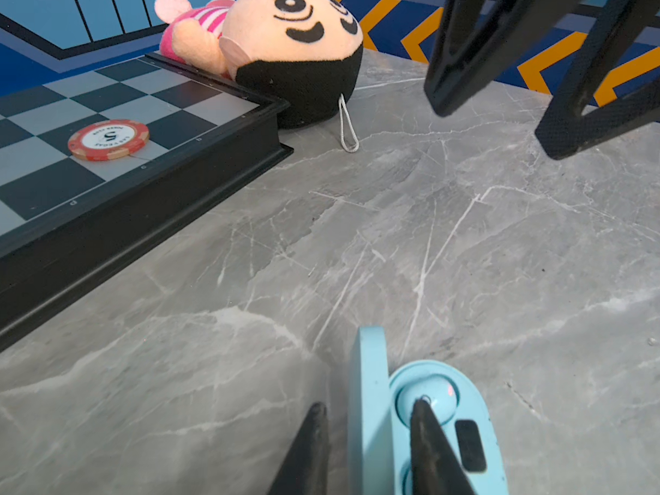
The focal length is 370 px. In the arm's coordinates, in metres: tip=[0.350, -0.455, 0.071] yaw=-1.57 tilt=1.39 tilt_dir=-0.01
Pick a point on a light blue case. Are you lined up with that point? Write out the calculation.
Light blue case: at (370, 457)
Where the gripper would land, going straight down: (366, 423)
Error right in the picture ≈ 0.000 m
Error up in the picture ≈ -0.015 m
Picture right, in the arm's axes = (cos(yaw), sin(yaw)) = (cos(-1.57), sin(-1.57)) = (0.001, -1.000)
Picture up, in the arm's axes = (-sin(yaw), cos(yaw)) = (1.000, 0.001)
Move = error right × picture right + error up × picture up = 0.000 × (0.001, -1.000) + (-0.015) × (1.000, 0.001) = (-0.015, 0.000) m
New position = tip + move = (0.350, -0.455) + (-0.015, 0.000) = (0.335, -0.455) m
Length of the move = √((-0.015)² + 0.000²) = 0.015 m
Lined up (within 0.02 m)? 0.015 < 0.02, so yes
